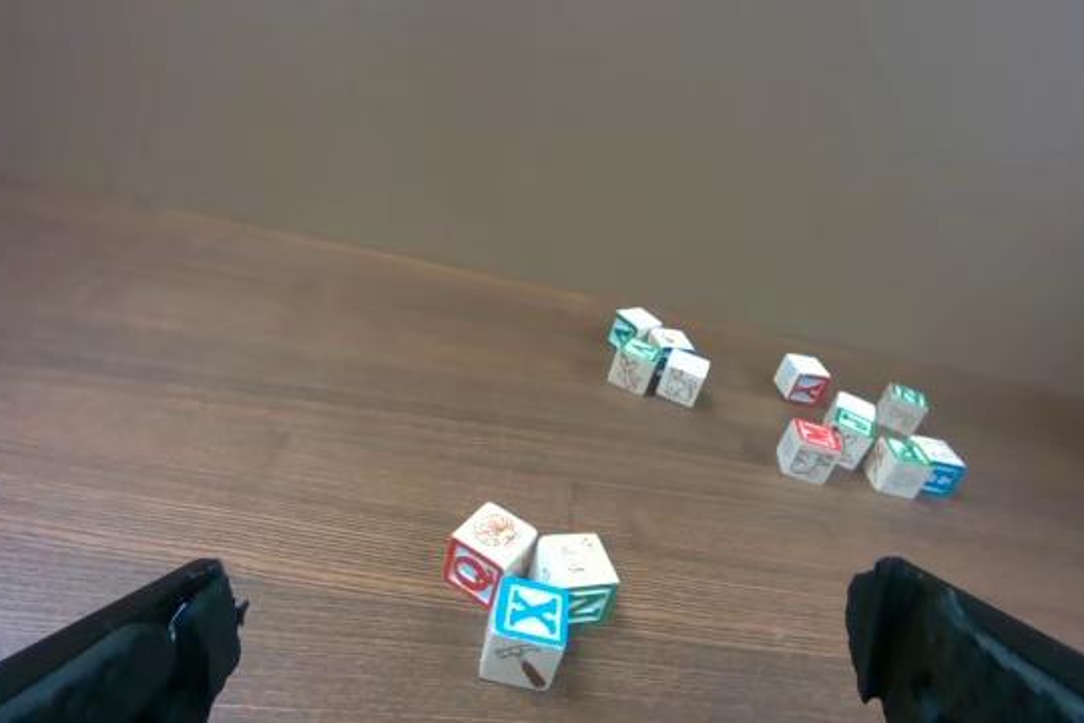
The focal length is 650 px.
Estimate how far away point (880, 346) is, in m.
0.685
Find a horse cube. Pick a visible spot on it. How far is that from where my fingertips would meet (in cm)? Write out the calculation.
Where the fingertips would meet: pixel (546, 593), depth ≈ 9.5 cm
Horse cube: pixel (492, 543), depth ≈ 29.3 cm
Ahead = object depth − fingertip depth = 29.3 − 9.5 = 19.8 cm
Right of the fingertips ≈ -2.6 cm
Down from the fingertips ≈ 4.7 cm
Total distance = √(ahead² + right² + down²) = √(19.8² + (-2.6)² + 4.7²) = 20.5 cm
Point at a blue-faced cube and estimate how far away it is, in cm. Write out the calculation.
Location: (526, 631)
Edge pixels: (489, 625), (568, 643)
Size in the image = √((568 − 489)² + (643 − 625)²) = 81 px
Physical size ≈ 3.2 cm
Distance = focal length × physical size ÷ size in the image = 650 × 3.2 ÷ 81 = 25.7 cm
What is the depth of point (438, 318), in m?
0.526
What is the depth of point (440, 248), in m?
0.612
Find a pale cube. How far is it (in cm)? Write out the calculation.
Location: (807, 450)
Edge pixels: (782, 438), (834, 464)
Size in the image = √((834 − 782)² + (464 − 438)²) = 58 px
Physical size ≈ 3.8 cm
Distance = focal length × physical size ÷ size in the image = 650 × 3.8 ÷ 58 = 42.6 cm
